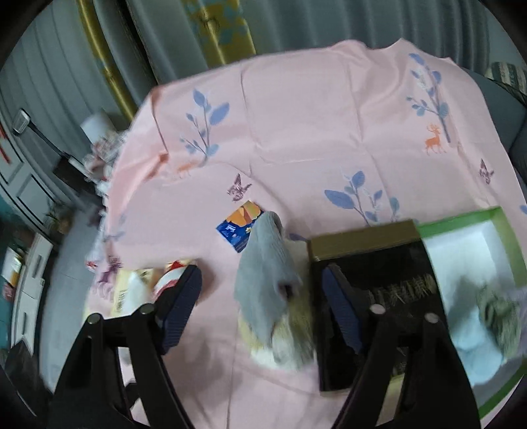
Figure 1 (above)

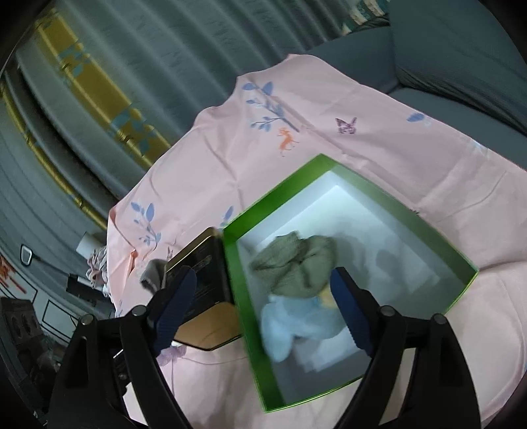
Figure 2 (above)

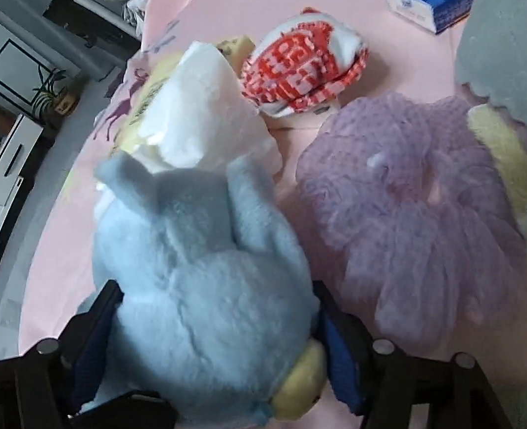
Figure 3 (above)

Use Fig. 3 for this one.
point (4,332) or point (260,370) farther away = point (4,332)
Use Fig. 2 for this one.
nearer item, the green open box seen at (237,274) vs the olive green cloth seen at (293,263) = the olive green cloth
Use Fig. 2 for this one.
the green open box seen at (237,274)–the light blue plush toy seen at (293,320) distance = 5 inches
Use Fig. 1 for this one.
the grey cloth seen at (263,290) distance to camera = 7 inches
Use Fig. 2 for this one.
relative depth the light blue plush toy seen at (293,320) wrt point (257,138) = -15 inches
